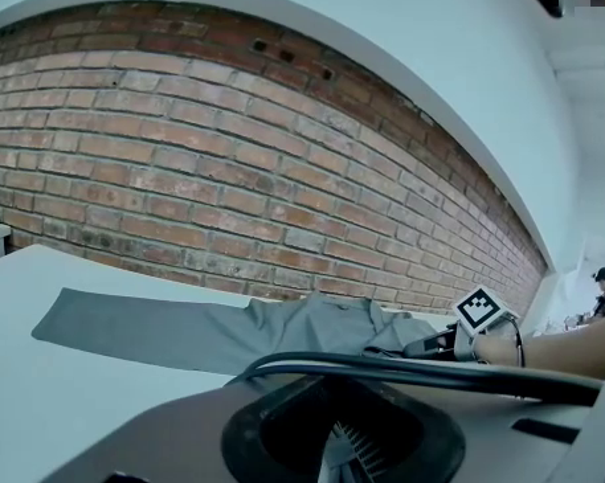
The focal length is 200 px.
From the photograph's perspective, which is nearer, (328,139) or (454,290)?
(328,139)

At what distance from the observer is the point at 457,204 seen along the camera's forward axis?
69.3 cm

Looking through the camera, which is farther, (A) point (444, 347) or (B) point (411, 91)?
(B) point (411, 91)

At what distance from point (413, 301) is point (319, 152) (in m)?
0.69

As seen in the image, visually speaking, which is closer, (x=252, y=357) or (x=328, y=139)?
(x=252, y=357)

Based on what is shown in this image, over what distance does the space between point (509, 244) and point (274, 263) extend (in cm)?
143.1

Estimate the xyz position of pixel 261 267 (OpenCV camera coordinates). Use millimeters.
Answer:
(-116, 73, 558)

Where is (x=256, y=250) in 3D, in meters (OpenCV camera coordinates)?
(-0.126, 0.024, 0.545)

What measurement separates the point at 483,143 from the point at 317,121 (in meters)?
0.57

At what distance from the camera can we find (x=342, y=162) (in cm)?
55.0

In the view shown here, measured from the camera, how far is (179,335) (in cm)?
27.8

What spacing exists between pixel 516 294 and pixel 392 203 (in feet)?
5.77

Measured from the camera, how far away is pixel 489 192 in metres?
0.73

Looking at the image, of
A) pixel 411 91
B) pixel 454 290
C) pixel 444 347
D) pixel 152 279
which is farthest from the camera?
pixel 454 290

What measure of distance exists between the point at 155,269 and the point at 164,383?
0.38 metres

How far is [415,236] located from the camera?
668 mm

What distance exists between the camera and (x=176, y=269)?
0.50 m

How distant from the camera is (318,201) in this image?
559 mm

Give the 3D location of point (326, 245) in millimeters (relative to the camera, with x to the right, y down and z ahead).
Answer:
(70, 11, 591)

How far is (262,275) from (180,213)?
27.1cm

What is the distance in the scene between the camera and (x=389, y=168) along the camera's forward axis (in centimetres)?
58.9

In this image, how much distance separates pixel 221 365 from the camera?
0.25 m

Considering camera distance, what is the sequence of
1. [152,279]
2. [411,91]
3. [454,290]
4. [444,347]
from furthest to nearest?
1. [454,290]
2. [411,91]
3. [152,279]
4. [444,347]
